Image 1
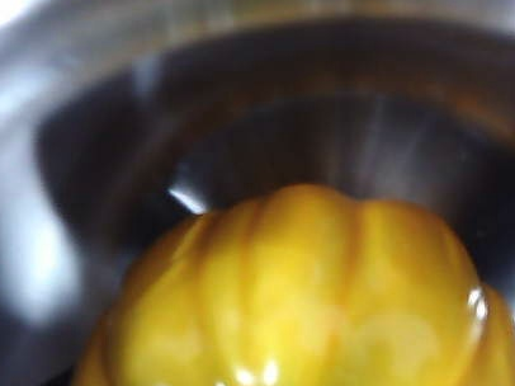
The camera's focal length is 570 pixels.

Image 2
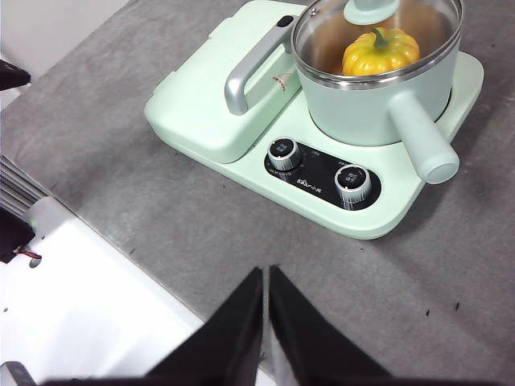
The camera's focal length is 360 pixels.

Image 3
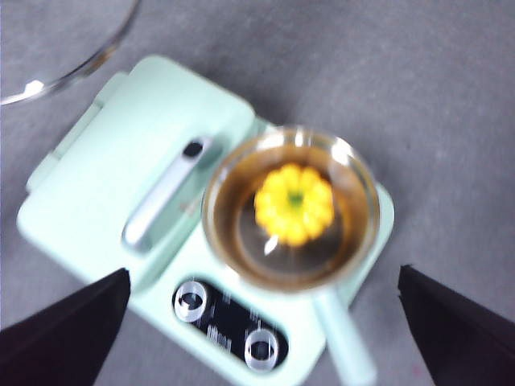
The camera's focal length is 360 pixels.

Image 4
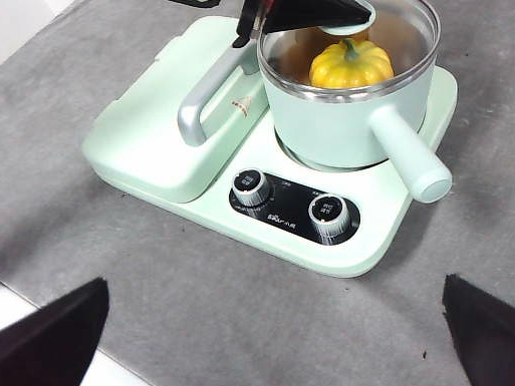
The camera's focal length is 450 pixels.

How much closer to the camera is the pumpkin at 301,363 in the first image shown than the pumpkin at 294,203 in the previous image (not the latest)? 0.277 metres
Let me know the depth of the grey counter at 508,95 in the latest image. 0.489 metres
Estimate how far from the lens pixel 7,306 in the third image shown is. 0.450 metres
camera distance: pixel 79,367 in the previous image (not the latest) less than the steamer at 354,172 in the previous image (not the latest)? Yep
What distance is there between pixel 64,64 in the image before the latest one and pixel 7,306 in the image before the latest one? 0.343 metres
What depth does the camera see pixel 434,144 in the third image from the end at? 0.283 metres
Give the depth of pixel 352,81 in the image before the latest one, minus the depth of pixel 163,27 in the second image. -0.260 metres
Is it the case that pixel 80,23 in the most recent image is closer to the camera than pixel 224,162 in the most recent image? Nope
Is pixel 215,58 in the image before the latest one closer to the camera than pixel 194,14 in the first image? Nope
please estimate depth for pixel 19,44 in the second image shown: 1.274 metres
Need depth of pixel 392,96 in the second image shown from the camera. 0.321 metres
